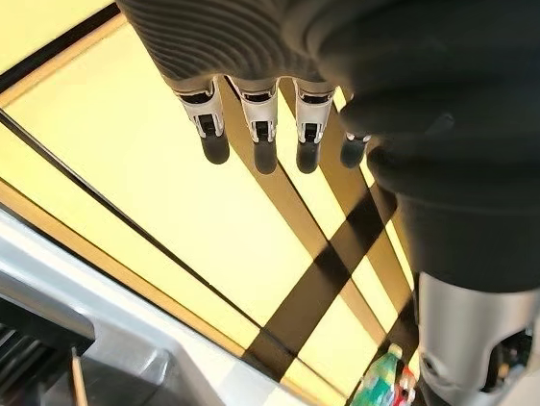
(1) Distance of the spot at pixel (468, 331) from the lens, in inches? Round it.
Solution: 3 inches.
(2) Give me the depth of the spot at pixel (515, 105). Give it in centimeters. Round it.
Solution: 5 centimeters.
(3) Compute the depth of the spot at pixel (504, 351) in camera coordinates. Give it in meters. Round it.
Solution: 0.07 meters.
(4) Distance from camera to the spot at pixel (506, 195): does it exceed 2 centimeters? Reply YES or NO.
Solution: YES.
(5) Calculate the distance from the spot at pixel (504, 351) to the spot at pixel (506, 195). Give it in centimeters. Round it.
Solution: 5 centimeters.
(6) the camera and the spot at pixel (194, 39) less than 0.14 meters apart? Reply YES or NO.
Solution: YES.
